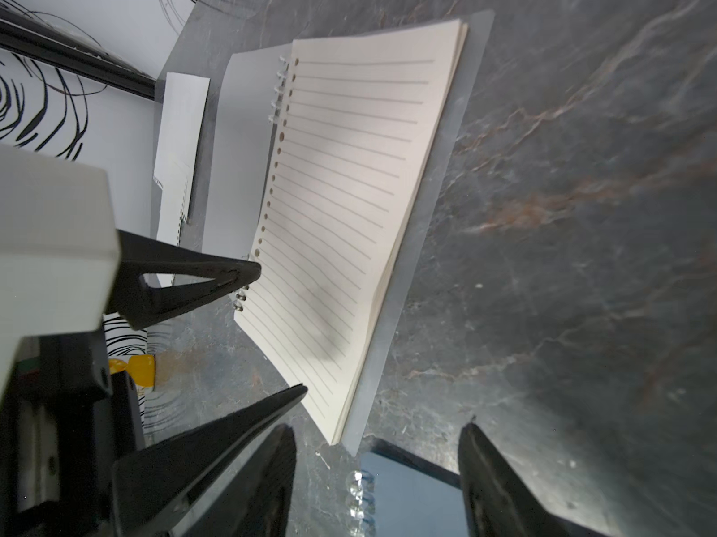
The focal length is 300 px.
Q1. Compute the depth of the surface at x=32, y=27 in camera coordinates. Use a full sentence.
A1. The surface at x=32, y=27 has a depth from the camera of 55.1 cm.

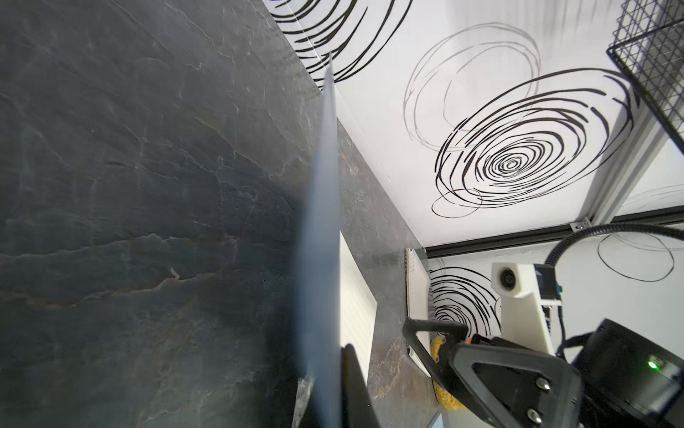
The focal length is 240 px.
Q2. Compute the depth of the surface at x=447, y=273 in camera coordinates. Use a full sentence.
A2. The surface at x=447, y=273 has a depth from the camera of 76.3 cm.

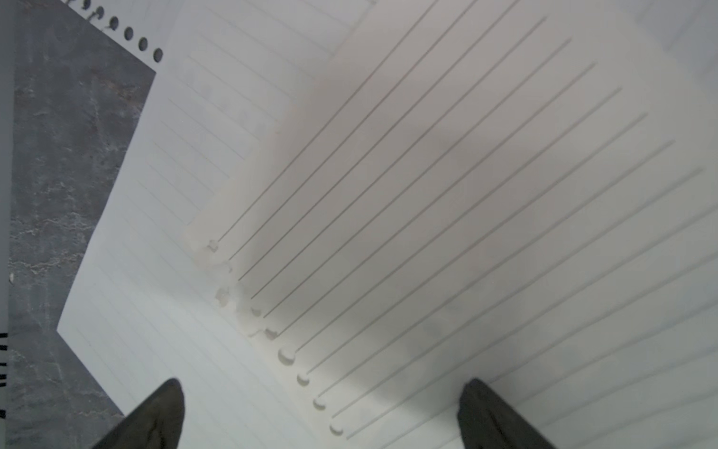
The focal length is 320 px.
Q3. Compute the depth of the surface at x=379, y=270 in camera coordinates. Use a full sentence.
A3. The surface at x=379, y=270 has a depth from the camera of 10.5 cm.

